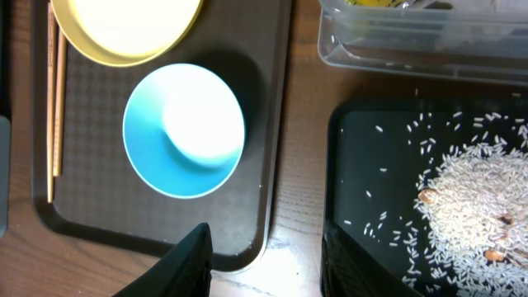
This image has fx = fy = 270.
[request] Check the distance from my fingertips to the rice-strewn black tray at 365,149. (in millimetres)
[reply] 184 millimetres
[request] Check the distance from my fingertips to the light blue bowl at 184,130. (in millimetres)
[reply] 215 millimetres
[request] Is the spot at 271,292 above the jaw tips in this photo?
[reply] no
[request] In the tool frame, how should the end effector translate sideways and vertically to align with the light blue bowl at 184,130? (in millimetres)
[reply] left 84 millimetres / down 32 millimetres
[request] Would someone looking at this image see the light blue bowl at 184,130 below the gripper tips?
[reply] no
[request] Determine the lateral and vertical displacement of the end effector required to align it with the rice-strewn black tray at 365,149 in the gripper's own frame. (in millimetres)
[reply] right 96 millimetres / down 34 millimetres
